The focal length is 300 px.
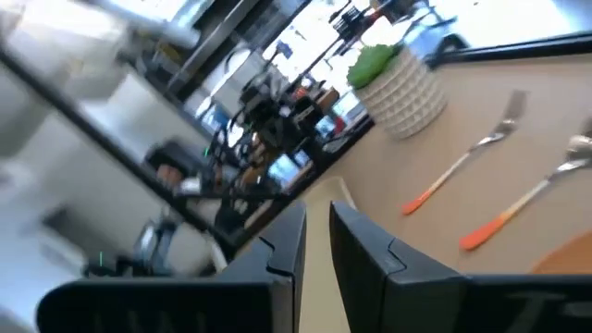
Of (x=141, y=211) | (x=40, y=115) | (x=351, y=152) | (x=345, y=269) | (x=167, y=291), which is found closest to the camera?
(x=167, y=291)

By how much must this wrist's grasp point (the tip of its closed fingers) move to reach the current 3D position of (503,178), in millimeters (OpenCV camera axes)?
(223, -5, 224)

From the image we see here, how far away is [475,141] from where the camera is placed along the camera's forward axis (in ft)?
1.358

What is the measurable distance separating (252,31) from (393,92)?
3879 mm

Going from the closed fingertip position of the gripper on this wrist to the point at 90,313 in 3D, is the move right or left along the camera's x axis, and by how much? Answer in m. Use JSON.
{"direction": "left", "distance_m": 0.035}

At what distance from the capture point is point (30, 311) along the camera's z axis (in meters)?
3.448

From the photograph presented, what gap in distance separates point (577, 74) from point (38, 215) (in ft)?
18.530

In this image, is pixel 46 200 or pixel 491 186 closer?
pixel 491 186

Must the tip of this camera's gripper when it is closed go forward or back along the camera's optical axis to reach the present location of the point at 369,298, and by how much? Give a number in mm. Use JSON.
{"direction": "back", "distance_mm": 41}

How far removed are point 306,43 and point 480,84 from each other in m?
3.850

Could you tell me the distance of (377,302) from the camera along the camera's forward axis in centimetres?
6.3

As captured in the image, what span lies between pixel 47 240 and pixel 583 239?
5424mm

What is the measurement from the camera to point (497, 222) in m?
0.301

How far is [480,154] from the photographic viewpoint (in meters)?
0.389

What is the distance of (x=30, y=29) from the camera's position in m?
2.631

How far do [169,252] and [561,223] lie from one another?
39.04 inches

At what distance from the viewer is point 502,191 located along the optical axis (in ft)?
1.057

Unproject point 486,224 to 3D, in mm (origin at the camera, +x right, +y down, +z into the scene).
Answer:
(198, 59, 309)

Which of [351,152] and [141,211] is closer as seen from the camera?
[351,152]

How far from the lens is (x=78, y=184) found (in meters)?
4.258

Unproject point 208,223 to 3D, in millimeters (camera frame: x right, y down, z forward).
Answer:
(-245, 161, 856)

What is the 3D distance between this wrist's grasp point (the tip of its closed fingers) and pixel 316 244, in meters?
0.465

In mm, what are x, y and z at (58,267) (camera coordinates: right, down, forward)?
(-3169, 1356, 3996)

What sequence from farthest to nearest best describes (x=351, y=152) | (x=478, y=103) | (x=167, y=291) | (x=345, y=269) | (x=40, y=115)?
1. (x=40, y=115)
2. (x=351, y=152)
3. (x=478, y=103)
4. (x=345, y=269)
5. (x=167, y=291)

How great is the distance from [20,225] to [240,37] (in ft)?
12.692

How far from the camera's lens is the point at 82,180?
167.80 inches

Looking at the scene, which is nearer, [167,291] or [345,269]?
[167,291]
